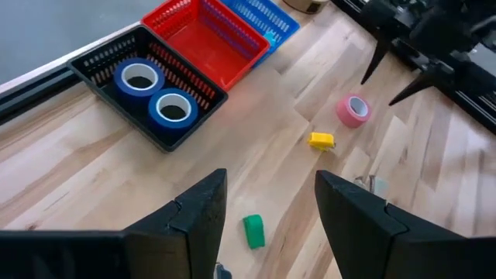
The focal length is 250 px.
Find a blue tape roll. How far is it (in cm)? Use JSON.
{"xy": [171, 96], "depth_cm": 33.6}
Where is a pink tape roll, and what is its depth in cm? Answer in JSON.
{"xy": [353, 111], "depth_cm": 44.9}
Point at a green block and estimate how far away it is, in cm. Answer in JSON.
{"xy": [252, 221], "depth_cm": 30.5}
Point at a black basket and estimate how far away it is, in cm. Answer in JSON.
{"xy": [136, 43], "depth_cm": 34.1}
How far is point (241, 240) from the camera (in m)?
0.311
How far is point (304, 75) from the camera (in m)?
0.486
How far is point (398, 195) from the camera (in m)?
0.432
